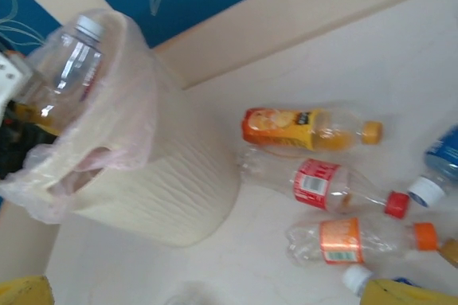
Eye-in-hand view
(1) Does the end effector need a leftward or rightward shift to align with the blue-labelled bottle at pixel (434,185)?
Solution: To center on the blue-labelled bottle at pixel (434,185), the arm must translate right.
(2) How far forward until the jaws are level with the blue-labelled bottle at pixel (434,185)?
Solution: The axial distance from the jaws to the blue-labelled bottle at pixel (434,185) is 230 millimetres.
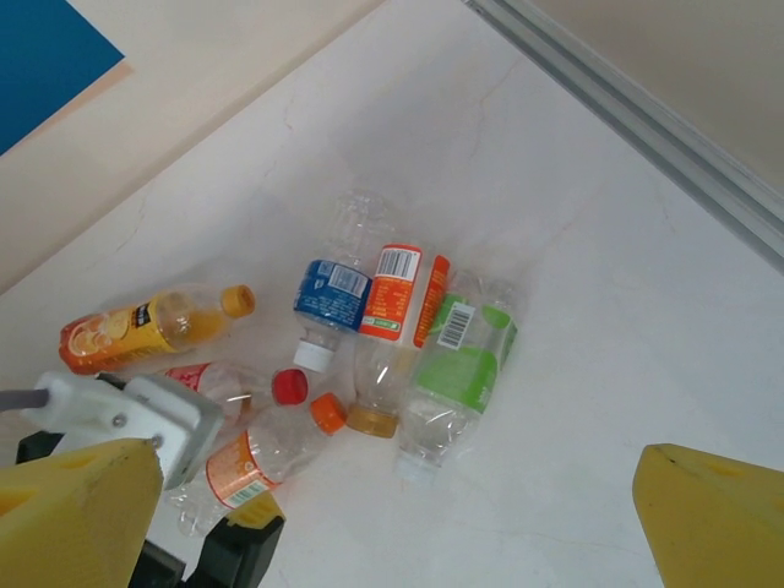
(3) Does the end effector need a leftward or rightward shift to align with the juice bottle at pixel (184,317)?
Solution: To center on the juice bottle at pixel (184,317), the arm must translate left.
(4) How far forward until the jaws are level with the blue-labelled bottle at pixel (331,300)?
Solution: The axial distance from the jaws to the blue-labelled bottle at pixel (331,300) is 278 millimetres.
